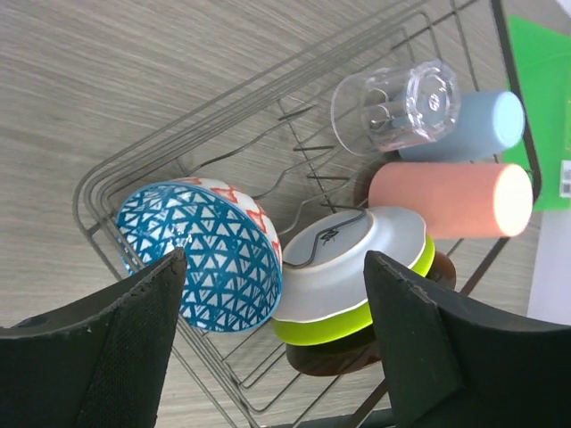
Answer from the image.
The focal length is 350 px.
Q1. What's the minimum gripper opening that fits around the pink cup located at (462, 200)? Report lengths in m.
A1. 0.068 m.

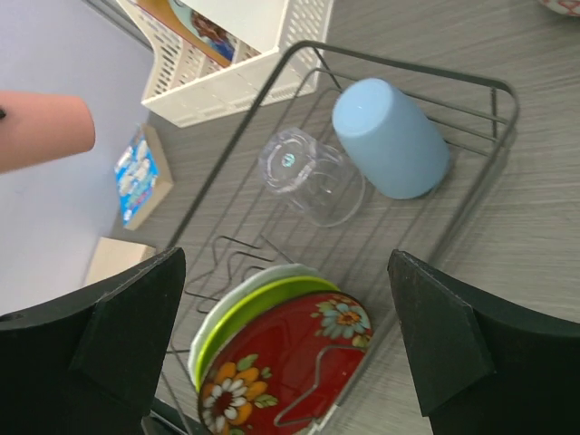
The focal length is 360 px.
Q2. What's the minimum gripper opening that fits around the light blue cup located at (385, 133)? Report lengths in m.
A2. 0.065 m.

